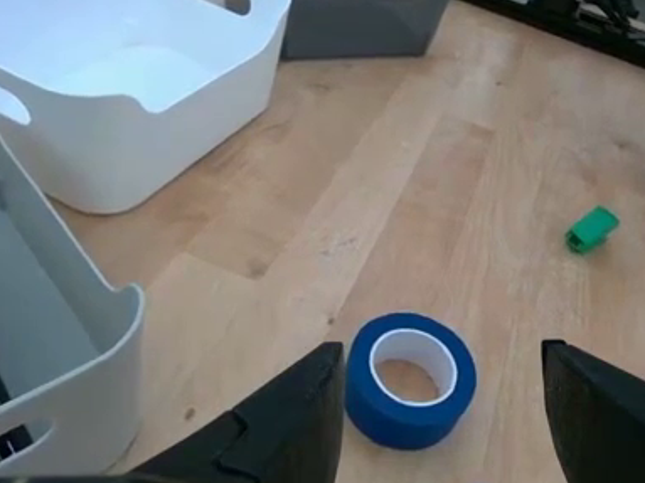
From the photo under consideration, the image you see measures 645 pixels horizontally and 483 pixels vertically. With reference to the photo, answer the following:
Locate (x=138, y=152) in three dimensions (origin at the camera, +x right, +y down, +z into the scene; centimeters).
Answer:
(-9.4, -4.6, 30.0)

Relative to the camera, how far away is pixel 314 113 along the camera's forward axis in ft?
1.414

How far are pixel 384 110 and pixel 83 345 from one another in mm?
294

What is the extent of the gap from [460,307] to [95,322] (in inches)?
7.38

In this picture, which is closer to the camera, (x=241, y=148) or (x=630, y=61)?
(x=241, y=148)

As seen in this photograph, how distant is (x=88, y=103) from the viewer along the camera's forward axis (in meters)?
0.260

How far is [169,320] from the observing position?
276 millimetres

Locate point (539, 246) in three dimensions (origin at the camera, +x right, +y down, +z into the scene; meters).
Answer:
(0.148, 0.003, 0.357)

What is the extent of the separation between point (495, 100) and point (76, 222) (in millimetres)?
367

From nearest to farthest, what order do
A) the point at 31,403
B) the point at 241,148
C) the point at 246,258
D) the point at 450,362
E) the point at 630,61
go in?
the point at 31,403
the point at 450,362
the point at 246,258
the point at 241,148
the point at 630,61

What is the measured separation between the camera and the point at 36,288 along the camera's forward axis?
0.276 metres

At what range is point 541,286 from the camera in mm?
329

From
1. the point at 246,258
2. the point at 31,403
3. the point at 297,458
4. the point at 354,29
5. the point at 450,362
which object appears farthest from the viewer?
the point at 354,29

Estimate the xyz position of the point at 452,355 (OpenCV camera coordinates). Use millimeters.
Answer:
(62, 54, 252)

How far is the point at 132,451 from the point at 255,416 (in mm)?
180

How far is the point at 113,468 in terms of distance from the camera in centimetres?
22.3

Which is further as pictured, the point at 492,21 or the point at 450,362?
the point at 492,21

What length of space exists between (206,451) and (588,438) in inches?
2.27

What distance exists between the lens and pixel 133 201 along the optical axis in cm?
32.2

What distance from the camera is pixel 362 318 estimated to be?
0.293 metres

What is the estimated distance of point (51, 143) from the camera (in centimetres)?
28.3

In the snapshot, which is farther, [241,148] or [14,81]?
[241,148]

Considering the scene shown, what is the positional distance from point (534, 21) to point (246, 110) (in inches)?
17.32
